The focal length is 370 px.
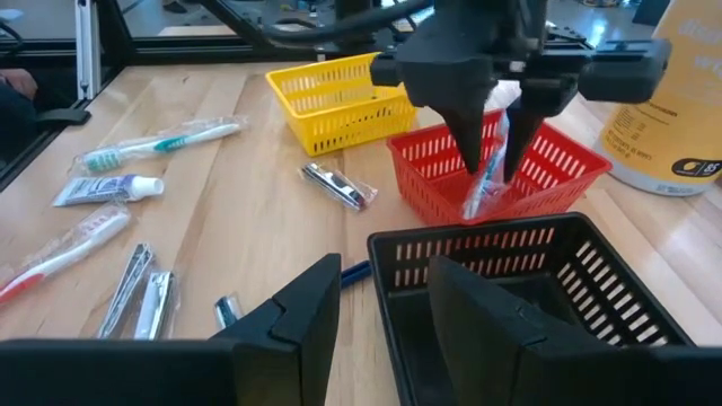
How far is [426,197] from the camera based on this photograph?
284 millimetres

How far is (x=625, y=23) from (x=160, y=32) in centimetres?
396.7

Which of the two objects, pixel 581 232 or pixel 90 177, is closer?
pixel 581 232

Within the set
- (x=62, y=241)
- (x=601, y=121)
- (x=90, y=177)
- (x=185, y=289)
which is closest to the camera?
(x=185, y=289)

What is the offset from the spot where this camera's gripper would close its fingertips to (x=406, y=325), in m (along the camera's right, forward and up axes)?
(0.023, 0.140, -0.063)

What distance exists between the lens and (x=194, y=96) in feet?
1.629

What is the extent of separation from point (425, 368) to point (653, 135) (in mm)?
293

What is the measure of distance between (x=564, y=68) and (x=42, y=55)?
27.84 inches

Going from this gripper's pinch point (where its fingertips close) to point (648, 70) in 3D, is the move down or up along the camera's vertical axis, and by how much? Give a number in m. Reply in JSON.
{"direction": "up", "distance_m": 0.084}

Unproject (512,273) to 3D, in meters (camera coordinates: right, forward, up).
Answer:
(0.114, 0.269, -0.050)

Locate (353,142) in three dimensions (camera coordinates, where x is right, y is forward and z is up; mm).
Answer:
(-4, 406, 69)

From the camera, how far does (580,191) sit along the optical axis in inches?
11.71

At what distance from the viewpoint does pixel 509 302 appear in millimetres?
73

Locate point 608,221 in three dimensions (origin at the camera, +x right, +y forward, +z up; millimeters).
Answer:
(224, 325, -15)

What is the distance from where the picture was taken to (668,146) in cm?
32.1

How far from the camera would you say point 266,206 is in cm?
33.7

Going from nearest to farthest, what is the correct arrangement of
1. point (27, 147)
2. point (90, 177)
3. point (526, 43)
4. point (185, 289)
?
point (526, 43) < point (185, 289) < point (90, 177) < point (27, 147)

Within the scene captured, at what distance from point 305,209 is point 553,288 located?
21.0cm

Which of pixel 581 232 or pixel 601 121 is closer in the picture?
pixel 581 232

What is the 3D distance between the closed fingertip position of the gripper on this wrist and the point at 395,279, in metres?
0.154

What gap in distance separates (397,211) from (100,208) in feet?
0.861

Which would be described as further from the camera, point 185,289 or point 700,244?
point 700,244

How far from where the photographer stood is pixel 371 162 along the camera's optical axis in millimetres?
387

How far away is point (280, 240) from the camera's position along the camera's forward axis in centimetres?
30.7

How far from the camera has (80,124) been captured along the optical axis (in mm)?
441

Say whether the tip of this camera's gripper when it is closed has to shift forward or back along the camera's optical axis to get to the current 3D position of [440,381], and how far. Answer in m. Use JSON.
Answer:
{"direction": "forward", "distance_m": 0.113}

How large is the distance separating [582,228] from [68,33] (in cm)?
74.8
